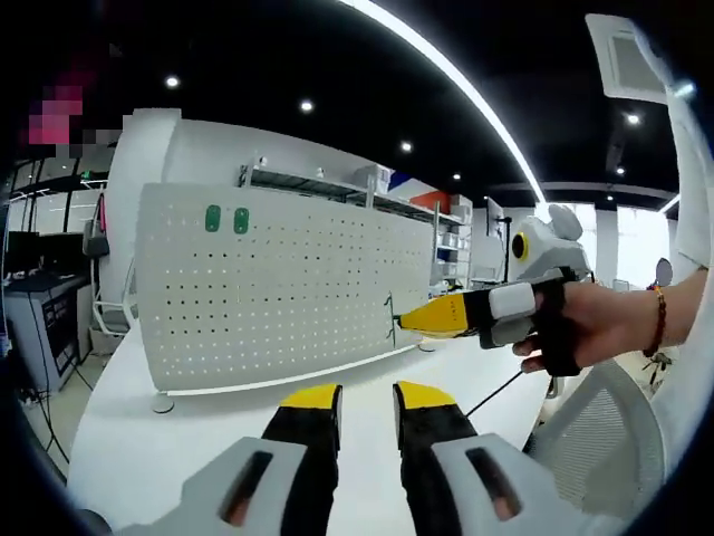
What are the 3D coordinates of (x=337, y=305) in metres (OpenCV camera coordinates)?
(-0.054, 0.068, 0.496)

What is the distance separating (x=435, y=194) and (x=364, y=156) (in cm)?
200.4

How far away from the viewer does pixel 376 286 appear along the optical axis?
0.56m

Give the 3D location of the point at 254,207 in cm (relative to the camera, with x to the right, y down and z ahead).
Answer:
(-18.6, -11.4, 36.6)

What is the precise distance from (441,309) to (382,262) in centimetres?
41.1

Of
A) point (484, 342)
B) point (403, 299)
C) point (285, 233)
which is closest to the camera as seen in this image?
point (484, 342)

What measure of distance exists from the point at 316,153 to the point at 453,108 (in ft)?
6.52

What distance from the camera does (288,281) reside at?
42.2cm

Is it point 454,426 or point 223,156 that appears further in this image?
point 223,156

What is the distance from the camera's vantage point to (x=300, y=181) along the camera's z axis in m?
2.48

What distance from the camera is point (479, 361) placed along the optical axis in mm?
566

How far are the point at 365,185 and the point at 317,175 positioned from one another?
2.676ft

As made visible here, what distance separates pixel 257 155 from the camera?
2451mm

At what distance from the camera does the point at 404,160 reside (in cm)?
392.1

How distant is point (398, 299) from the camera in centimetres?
61.5

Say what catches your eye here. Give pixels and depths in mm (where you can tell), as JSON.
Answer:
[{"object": "black cable", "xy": [491, 396]}, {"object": "white table", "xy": [145, 458]}, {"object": "green hook", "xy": [391, 316]}, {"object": "white perforated mounting plate", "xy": [290, 290], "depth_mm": 427}]

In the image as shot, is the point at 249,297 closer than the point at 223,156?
Yes

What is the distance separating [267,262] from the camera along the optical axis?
1.288ft
